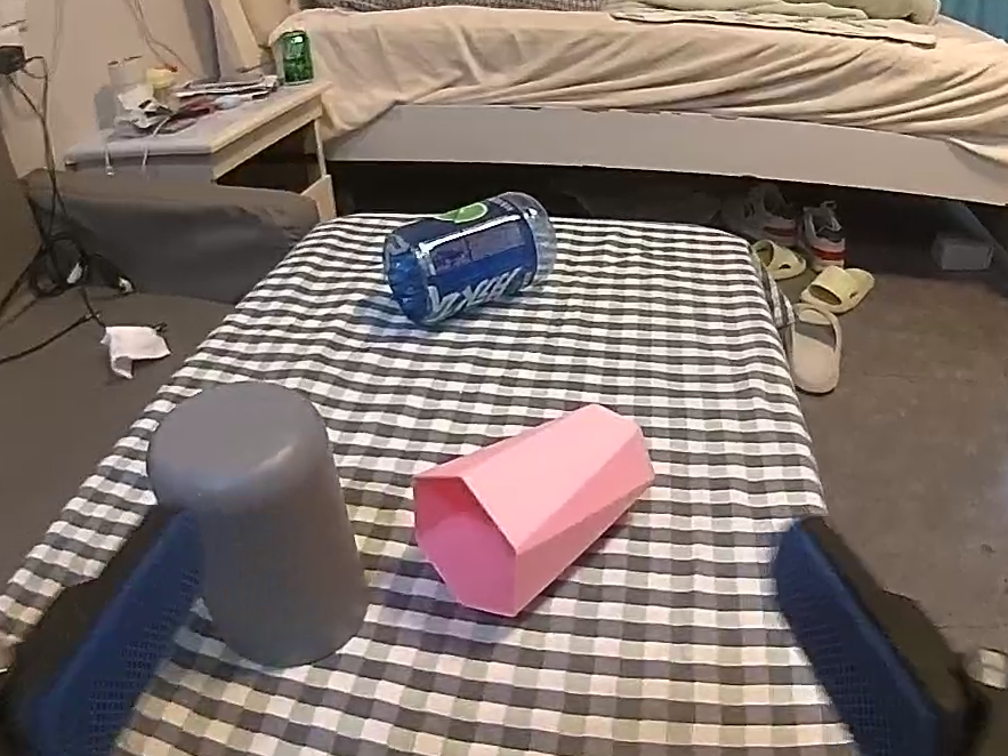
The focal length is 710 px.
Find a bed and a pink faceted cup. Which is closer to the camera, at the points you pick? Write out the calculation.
Bed: pixel (663, 83), depth ≈ 141.4 cm
Pink faceted cup: pixel (532, 506), depth ≈ 25.5 cm
Depths: 25.5 < 141.4
Closer to the camera: pink faceted cup
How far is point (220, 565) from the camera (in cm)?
22.2
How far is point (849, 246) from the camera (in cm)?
169.9
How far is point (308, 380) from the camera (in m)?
0.422
